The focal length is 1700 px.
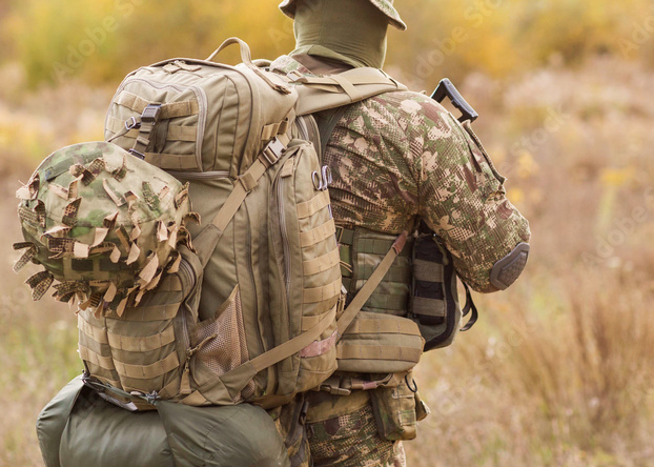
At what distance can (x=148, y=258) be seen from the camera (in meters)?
3.24

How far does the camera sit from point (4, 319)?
34.0 feet

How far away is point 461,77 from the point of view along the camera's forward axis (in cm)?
3811

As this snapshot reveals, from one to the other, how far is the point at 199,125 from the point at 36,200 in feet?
1.32

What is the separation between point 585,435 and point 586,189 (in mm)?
9226

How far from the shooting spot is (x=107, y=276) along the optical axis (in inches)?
126

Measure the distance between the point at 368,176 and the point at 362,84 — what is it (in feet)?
0.73

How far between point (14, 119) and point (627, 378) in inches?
489

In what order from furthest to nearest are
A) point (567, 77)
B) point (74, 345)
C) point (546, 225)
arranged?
point (567, 77), point (546, 225), point (74, 345)

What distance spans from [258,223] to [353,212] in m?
0.56

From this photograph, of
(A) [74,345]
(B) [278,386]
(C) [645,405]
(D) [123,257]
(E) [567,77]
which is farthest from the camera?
(E) [567,77]

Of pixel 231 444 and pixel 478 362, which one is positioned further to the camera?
pixel 478 362

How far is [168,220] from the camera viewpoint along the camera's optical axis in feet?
10.6

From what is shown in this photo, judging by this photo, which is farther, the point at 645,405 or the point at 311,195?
the point at 645,405

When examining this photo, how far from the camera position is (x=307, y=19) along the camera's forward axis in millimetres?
4345

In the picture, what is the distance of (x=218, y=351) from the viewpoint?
3557 millimetres

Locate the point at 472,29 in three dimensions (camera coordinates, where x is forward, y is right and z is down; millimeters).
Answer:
(37379, 3217, -4497)

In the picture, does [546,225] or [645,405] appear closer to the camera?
[645,405]

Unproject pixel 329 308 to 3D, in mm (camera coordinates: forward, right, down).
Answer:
(3746, 6, 166)

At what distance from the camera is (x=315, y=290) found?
12.0 ft

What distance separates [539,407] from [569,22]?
33.8 metres

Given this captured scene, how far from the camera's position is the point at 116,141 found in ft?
11.7

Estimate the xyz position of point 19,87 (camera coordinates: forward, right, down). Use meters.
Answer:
(34.30, -6.17, -2.92)
